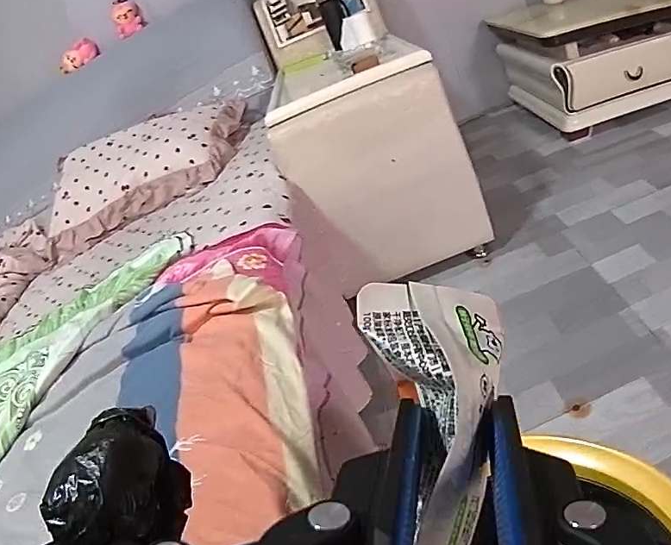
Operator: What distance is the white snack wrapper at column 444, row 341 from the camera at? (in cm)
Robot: Estimated at 11.7 cm.
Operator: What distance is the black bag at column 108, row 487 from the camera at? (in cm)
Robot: Estimated at 16.1 cm.
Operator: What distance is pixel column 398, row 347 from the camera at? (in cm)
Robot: Estimated at 12.1 cm.
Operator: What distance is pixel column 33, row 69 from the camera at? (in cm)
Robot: Estimated at 216.4 cm.
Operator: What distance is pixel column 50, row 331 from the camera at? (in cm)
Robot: Estimated at 121.2 cm.
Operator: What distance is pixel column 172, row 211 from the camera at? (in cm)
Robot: Estimated at 159.9 cm.
